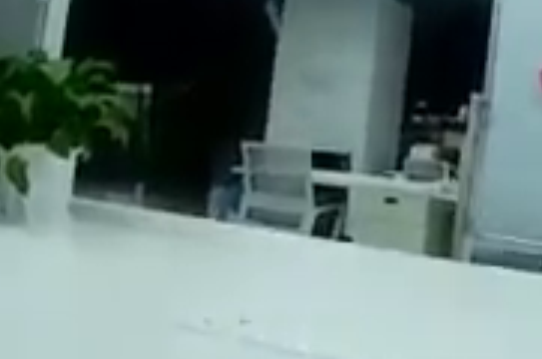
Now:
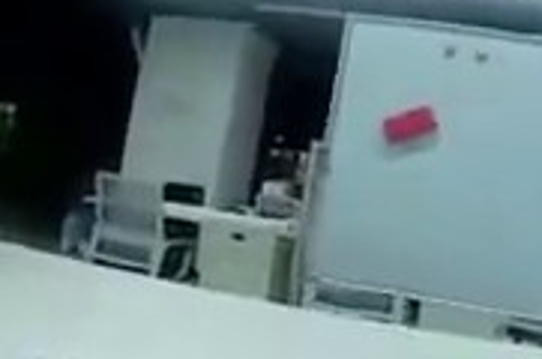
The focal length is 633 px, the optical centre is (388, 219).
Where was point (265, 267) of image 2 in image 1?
[419, 228]
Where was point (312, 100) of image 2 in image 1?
[461, 57]
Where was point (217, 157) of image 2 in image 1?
[361, 123]
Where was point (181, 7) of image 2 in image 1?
out of view
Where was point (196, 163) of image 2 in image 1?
[340, 130]
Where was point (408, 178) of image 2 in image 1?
out of view
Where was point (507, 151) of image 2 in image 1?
out of view
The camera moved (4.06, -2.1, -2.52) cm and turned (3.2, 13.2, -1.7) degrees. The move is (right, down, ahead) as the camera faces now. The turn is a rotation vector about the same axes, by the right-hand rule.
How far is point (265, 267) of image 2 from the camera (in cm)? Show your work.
In image 1: (419, 228)
Lens distortion: small
With the camera's turn undone = (419, 228) rotated by (-3.2, -13.2, 1.7) degrees = (271, 263)
Parallax in x = 271 - 265 = 6 px, too small to triangulate
Estimated depth: about 332.2 cm
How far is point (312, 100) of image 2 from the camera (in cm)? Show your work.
In image 1: (461, 57)
Lens distortion: small
With the camera's turn undone = (461, 57) rotated by (-3.2, -13.2, 1.7) degrees = (319, 94)
Parallax in x = 319 - 312 = 7 px, too small to triangulate
Estimated depth: about 627.9 cm
